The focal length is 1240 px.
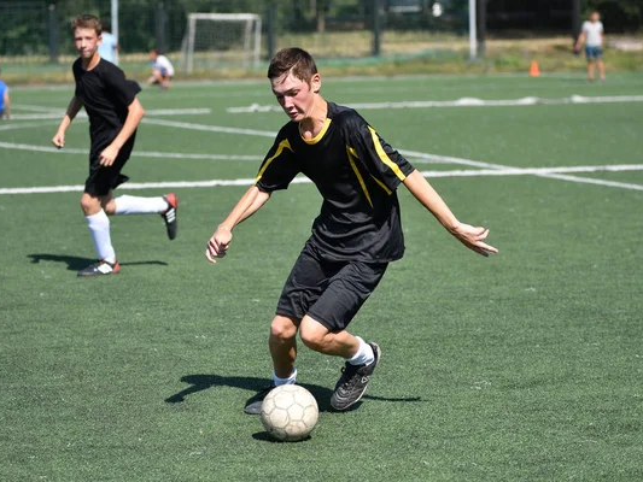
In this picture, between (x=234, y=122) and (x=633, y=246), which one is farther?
(x=234, y=122)

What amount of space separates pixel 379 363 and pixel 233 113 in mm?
19765

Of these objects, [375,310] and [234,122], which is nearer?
[375,310]

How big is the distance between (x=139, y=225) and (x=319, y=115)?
6.98m

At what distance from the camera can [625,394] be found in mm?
6333

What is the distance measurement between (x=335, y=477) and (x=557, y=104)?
23.6 meters

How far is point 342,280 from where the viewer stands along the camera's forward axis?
598 centimetres

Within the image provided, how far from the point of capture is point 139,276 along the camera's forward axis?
9.89 meters

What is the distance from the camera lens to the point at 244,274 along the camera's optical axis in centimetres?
992

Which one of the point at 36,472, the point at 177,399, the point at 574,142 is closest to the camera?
the point at 36,472

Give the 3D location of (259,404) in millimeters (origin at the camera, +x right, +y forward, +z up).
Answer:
(-306, 6146, -813)

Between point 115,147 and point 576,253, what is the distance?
3.97 metres

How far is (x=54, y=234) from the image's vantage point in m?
12.0

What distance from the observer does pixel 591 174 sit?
1565 cm

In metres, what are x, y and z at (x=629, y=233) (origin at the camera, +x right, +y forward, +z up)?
(2.83, 11.39, 0.07)

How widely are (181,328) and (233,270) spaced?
2.09 metres

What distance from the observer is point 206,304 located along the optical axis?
877cm

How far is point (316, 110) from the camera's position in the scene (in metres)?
5.86

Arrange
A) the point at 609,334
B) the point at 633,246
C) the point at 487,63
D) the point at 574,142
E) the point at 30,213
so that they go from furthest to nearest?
the point at 487,63
the point at 574,142
the point at 30,213
the point at 633,246
the point at 609,334

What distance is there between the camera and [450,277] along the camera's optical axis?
9.65 metres

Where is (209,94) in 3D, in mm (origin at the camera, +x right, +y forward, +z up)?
(-3064, 33726, 4003)

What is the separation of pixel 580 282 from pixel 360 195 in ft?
12.4

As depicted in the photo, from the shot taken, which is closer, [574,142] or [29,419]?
[29,419]
